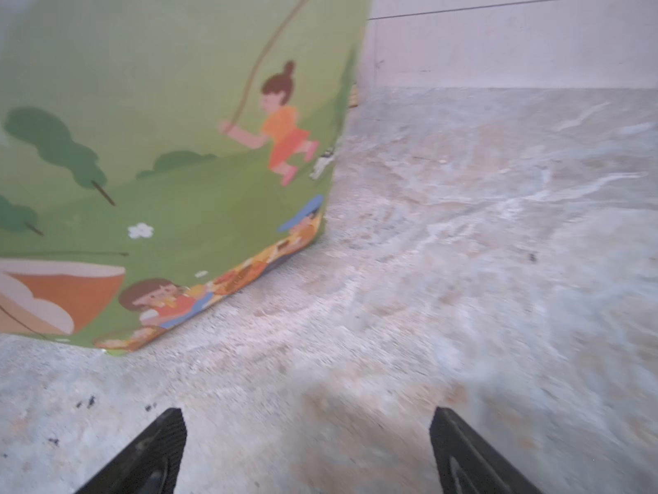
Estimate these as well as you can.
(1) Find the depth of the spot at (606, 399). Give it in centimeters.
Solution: 14.8 cm
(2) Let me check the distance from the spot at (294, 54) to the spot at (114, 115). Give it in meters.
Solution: 0.057 m
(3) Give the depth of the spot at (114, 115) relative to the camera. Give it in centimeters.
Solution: 7.5 cm
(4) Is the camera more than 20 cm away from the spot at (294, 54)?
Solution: no
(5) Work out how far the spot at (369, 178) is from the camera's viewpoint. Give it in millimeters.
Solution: 295 mm
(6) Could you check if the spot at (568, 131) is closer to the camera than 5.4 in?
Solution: no
